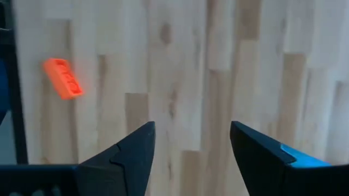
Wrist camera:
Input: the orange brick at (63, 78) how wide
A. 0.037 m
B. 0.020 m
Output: A.
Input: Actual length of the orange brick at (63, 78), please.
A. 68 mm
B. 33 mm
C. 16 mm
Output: A.
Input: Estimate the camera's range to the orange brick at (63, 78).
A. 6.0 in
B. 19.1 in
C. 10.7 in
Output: C.
